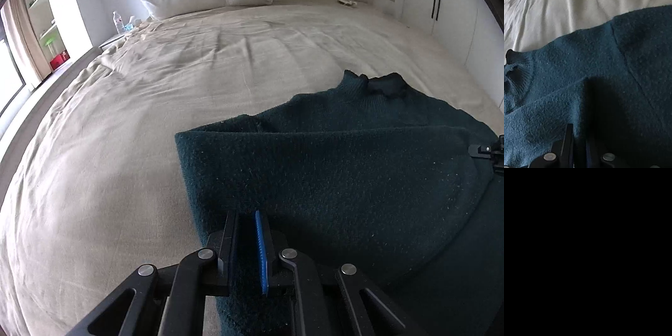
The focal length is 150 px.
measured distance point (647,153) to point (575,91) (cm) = 7
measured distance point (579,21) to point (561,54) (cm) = 5
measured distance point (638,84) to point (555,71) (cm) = 9
